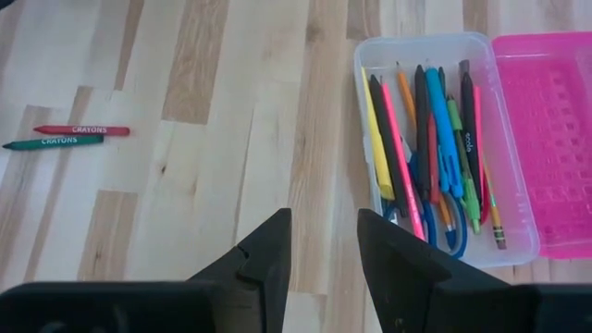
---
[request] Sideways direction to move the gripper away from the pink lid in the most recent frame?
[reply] left
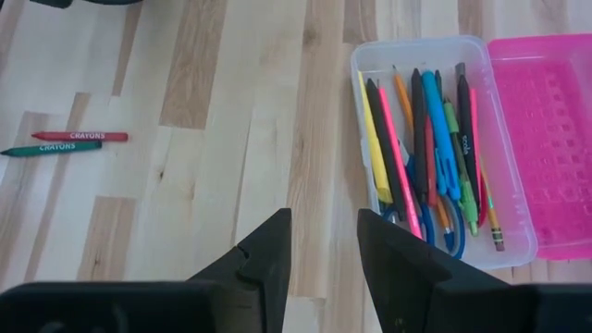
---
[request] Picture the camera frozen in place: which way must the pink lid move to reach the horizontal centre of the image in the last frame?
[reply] left
